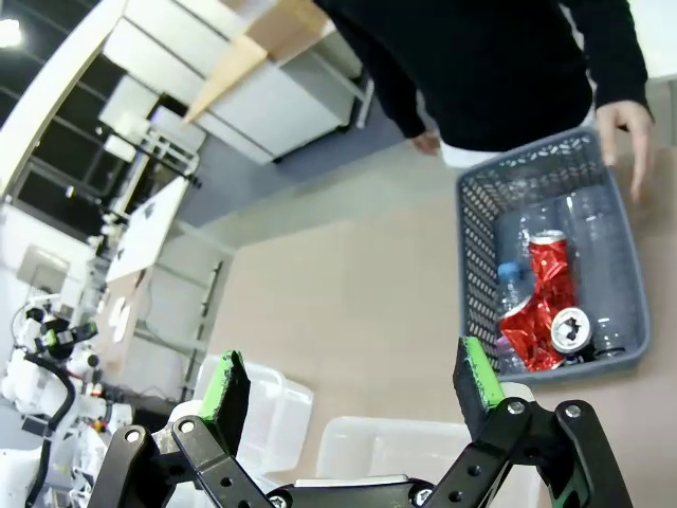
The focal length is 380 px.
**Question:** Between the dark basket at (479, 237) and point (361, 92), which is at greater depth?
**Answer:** point (361, 92)

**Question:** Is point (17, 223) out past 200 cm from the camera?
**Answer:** yes

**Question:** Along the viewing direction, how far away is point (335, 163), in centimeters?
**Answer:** 266.6 cm

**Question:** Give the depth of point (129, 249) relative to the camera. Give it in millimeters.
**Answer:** 2292 mm

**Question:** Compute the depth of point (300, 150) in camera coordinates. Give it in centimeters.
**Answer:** 310.5 cm

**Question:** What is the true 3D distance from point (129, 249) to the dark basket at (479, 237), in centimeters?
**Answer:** 235.2 cm

